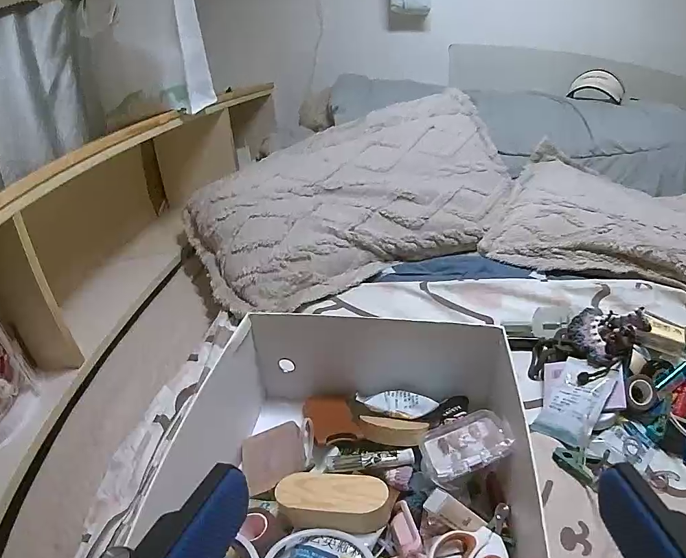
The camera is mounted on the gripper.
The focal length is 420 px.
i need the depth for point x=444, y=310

roughly 58.6 cm

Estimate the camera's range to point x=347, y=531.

roughly 26.9 cm

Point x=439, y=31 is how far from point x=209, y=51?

roughly 74.7 cm

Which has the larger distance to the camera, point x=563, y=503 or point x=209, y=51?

point x=209, y=51

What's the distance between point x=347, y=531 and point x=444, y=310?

roughly 37.5 cm

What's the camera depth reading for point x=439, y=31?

roughly 111.2 cm

